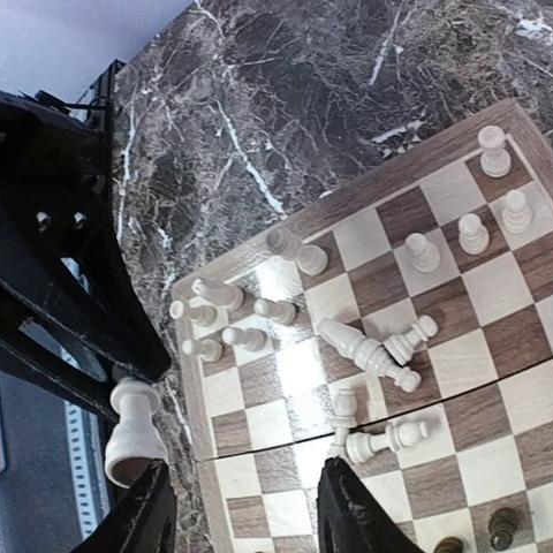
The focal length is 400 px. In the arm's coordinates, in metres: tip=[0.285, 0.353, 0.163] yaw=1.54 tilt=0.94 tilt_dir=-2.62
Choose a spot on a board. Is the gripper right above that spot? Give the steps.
Board: at (515, 305)
Spot straight below the gripper: (378, 436)
Error right in the image ≈ 0.075 m
Error up in the image ≈ 0.057 m
Image right, in the arm's axes = (cos(yaw), sin(yaw)) = (cos(1.54), sin(1.54)) = (0.031, 1.000)
Image up, in the arm's axes = (-sin(yaw), cos(yaw)) = (-1.000, 0.031)
Move = error right × image right + error up × image up = 0.075 × (0.031, 1.000) + 0.057 × (-1.000, 0.031) = (-0.055, 0.077) m
Target = tip + move = (0.285, 0.353) + (-0.055, 0.077) = (0.230, 0.430) m
Distance to move = √((-0.055)² + 0.077²) = 0.095 m
Lined up (within 0.02 m)? 0.095 ≥ 0.02, so no
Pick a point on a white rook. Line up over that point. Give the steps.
White rook: at (282, 242)
Spot straight below the gripper: (378, 436)
Error right in the image ≈ -0.034 m
Error up in the image ≈ 0.101 m
Image right, in the arm's axes = (cos(yaw), sin(yaw)) = (cos(1.54), sin(1.54)) = (0.031, 1.000)
Image up, in the arm's axes = (-sin(yaw), cos(yaw)) = (-1.000, 0.031)
Move = error right × image right + error up × image up = -0.034 × (0.031, 1.000) + 0.101 × (-1.000, 0.031) = (-0.102, -0.031) m
Target = tip + move = (0.285, 0.353) + (-0.102, -0.031) = (0.183, 0.322) m
Distance to move = √((-0.102)² + (-0.031)²) = 0.107 m
Lined up before the move (within 0.02 m)? 0.107 ≥ 0.02, so no
